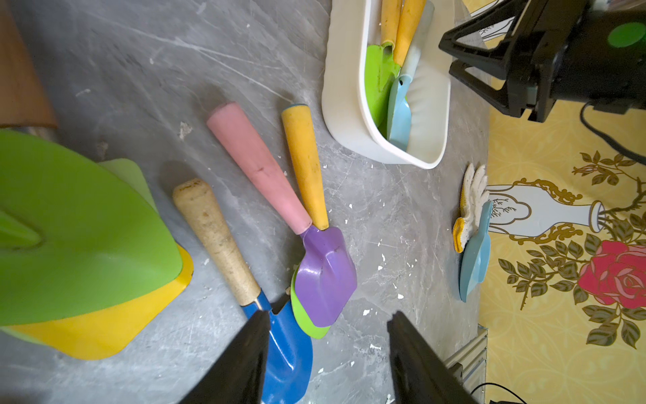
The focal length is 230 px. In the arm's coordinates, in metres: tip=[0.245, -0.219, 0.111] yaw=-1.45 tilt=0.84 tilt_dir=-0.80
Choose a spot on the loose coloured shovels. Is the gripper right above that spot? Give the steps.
Loose coloured shovels: pixel (325, 276)
Going straight down, the gripper lands at: (243, 272)
Gap right in the image: about 0.067 m
Gap up in the image: about -0.015 m
Image right, in the arm's axes = (cos(yaw), sin(yaw)) = (cos(-1.45), sin(-1.45)) = (0.121, -0.993)
Image up, in the arm's axes = (-sin(yaw), cos(yaw)) = (0.993, 0.121)
Move = gap right * image right + gap up * image up = 0.067 * (0.121, -0.993) + (-0.015) * (0.993, 0.121) = (-0.007, -0.068) m
Target = tip + move = (0.245, -0.219) + (-0.007, -0.068) = (0.238, -0.287) m
Length of the move = sqrt((-0.007)^2 + (-0.068)^2) = 0.068 m
Lined up (within 0.02 m)? 0.068 >= 0.02, so no
